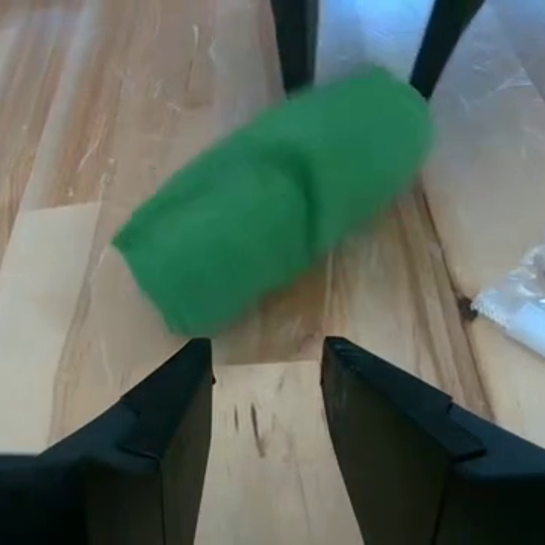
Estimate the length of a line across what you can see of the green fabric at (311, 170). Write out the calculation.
True size ≈ 10.4 cm
Endpoints: (144, 292), (418, 94)
Apparent size = √((418 − 144)² + (292 − 94)²) = 338 px
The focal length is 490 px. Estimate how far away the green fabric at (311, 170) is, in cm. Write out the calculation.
Depth = focal length × true size / apparent size = 490 × 10.4 / 338 = 15.1 cm
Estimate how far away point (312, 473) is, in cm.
13.3
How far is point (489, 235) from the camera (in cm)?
16.4
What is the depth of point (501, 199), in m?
0.171
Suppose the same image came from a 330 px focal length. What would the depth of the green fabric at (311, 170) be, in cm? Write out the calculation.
Depth = focal length × true size / apparent size = 330 × 10.4 / 338 = 10.2 cm
